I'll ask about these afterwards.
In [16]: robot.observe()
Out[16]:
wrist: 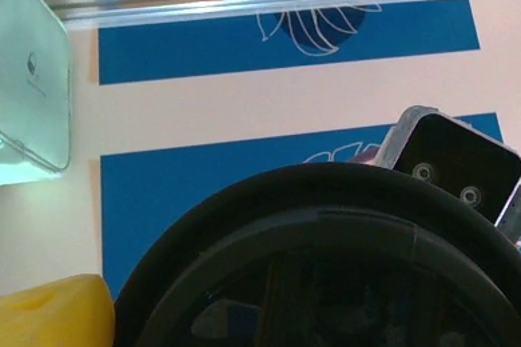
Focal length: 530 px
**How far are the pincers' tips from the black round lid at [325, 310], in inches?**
0.3 inches

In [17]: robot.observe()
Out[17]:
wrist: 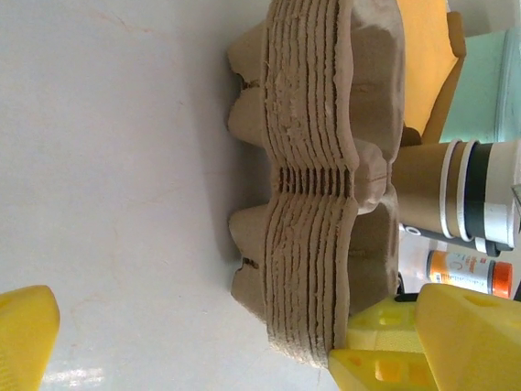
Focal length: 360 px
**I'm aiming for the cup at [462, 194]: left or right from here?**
right

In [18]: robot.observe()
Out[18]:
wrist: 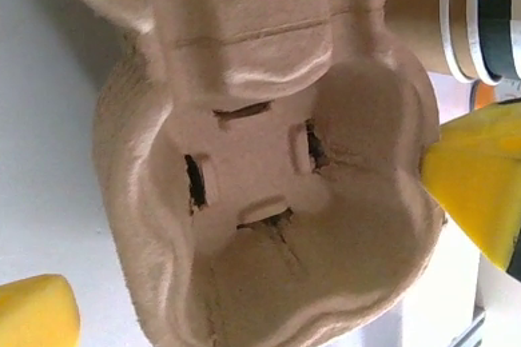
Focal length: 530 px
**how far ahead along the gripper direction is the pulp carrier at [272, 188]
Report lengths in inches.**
2.8 inches

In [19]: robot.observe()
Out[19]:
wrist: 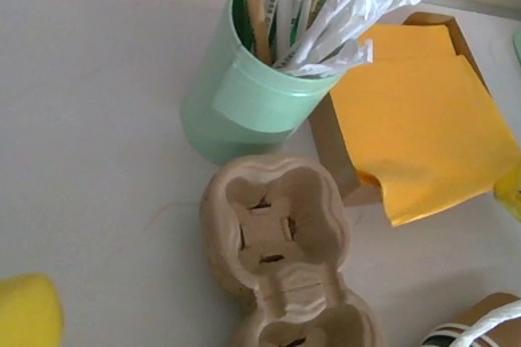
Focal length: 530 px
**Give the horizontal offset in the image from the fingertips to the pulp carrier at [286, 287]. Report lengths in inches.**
left 0.8 inches

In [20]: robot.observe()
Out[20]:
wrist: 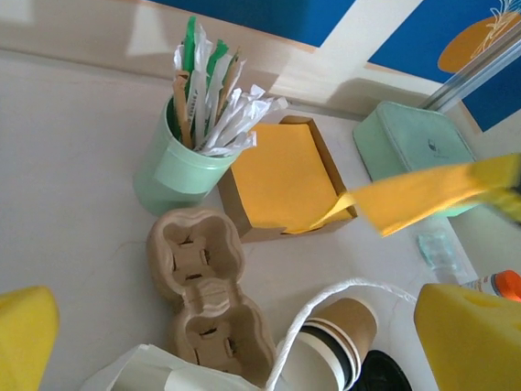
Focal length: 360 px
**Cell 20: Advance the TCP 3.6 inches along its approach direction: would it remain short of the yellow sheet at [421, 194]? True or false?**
true

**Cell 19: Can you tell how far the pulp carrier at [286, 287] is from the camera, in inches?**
14.5 inches

